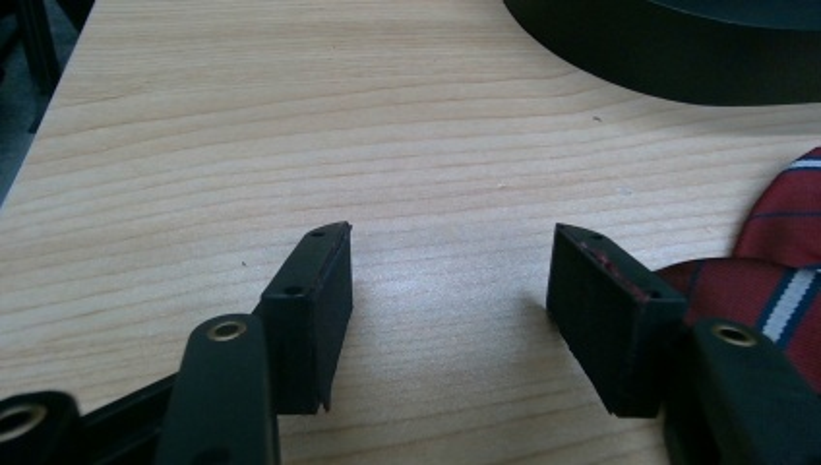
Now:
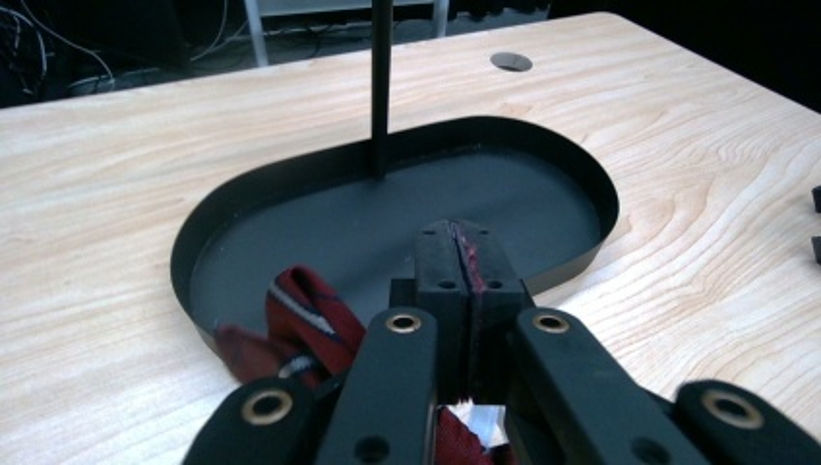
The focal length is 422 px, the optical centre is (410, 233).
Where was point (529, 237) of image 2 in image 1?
out of view
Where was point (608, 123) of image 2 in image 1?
out of view
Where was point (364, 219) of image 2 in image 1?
out of view
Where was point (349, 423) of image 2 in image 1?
on the gripper
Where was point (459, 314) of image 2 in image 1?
on the gripper
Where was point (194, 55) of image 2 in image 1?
out of view
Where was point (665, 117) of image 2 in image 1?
out of view
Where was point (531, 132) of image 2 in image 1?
out of view
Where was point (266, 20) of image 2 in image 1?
out of view
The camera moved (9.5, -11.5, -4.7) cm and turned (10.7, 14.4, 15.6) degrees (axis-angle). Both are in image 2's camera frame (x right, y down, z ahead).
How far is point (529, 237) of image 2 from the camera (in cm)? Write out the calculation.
In image 1: out of view, so can't triangulate
Depth ≈ 30.1 cm
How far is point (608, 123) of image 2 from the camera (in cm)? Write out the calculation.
In image 1: out of view, so can't triangulate
Depth ≈ 41.3 cm
